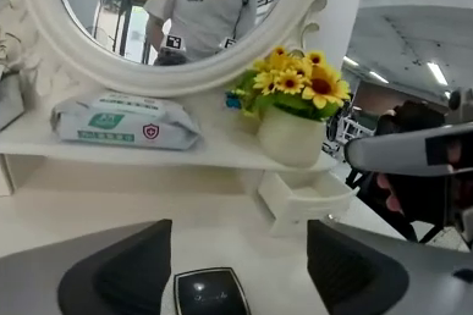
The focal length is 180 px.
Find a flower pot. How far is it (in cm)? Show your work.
Position in the image: (289, 139)
Edge pixels: (283, 163), (295, 116)
Apparent span = √((295 - 283)² + (163 - 116)²) = 49 px
Physical span ≈ 7.6 cm
Distance = focal length × physical span / apparent span = 180 × 7.6 / 49 = 27.9 cm
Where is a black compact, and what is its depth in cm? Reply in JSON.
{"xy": [210, 300], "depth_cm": 13.5}
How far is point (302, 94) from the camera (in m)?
0.240
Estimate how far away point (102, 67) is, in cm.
23.5
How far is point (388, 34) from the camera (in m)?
2.732
